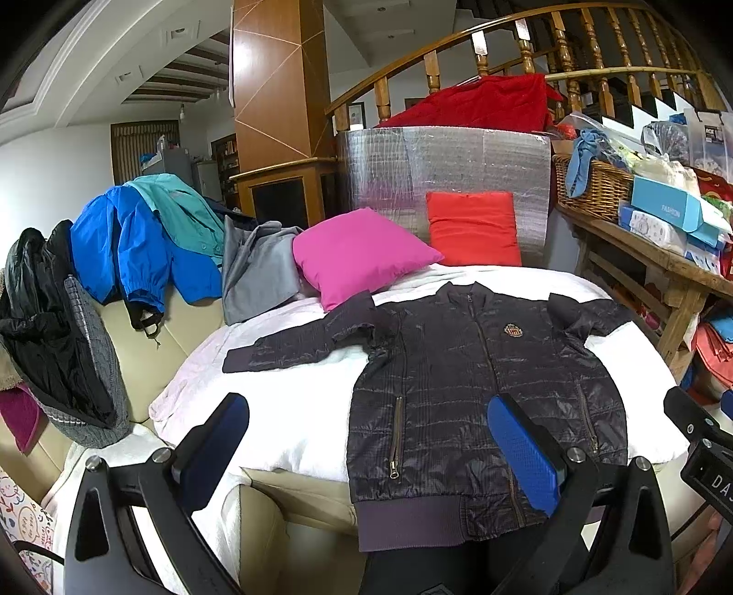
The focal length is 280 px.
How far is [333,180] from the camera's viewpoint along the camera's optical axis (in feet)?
4.04

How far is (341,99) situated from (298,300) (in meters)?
1.03

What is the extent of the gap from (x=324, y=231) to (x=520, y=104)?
3.531 ft

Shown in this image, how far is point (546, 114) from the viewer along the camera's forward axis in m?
0.82

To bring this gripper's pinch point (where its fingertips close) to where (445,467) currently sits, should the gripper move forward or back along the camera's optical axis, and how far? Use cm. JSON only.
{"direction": "forward", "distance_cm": 17.9}

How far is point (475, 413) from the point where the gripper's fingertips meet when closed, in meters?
0.32

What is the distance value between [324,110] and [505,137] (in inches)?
33.60

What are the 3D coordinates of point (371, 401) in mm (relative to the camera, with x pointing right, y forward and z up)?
(9, 438, -140)

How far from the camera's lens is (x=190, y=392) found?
52.5cm

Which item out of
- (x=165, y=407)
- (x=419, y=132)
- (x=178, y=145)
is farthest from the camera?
(x=178, y=145)

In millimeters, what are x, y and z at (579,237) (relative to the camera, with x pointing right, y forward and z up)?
(1062, 1067, 381)

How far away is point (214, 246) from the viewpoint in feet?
2.56

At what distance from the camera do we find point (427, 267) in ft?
3.11

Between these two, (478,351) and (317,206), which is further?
(317,206)

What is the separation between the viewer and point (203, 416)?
46.8cm

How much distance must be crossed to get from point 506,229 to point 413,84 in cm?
390.0

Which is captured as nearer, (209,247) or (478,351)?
(478,351)

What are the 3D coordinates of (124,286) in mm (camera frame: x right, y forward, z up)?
(-521, 439, 60)

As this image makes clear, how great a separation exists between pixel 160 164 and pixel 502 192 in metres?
4.24

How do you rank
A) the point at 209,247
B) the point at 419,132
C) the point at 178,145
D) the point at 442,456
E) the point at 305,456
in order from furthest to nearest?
the point at 178,145 > the point at 419,132 > the point at 209,247 > the point at 305,456 > the point at 442,456

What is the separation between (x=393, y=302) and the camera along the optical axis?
73.0cm

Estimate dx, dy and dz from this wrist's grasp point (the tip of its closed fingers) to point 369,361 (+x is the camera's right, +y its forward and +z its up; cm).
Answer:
(0.7, 40.5, -5.6)

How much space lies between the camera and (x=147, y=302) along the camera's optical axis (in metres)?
0.50

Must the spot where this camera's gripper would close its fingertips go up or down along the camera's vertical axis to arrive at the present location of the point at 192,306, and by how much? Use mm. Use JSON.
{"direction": "up", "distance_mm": 55}

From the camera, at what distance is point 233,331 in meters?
0.72

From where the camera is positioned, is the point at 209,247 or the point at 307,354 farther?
the point at 209,247

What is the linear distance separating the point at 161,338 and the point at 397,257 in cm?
67.8
